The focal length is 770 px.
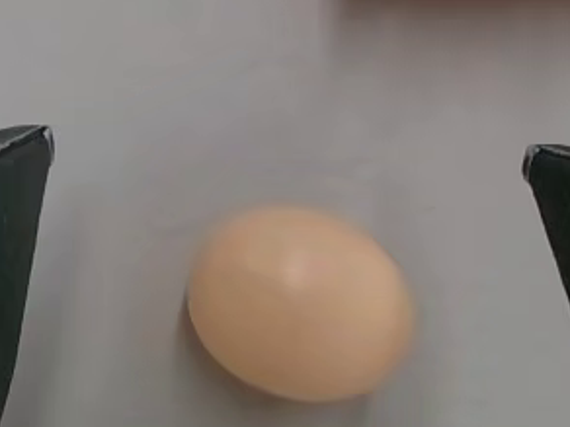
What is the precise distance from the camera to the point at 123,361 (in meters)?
0.151

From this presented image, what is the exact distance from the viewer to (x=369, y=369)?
145 mm

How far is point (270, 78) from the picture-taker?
183mm

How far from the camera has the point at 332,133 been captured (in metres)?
0.185

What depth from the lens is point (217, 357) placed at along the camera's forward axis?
14.6cm

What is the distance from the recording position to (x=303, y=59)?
0.617 ft

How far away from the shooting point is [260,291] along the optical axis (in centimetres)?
14.0

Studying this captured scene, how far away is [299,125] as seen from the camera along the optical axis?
0.182m

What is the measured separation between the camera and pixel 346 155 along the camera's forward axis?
0.605 feet

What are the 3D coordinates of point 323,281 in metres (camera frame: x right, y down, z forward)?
(0.007, 0.012, 0.141)
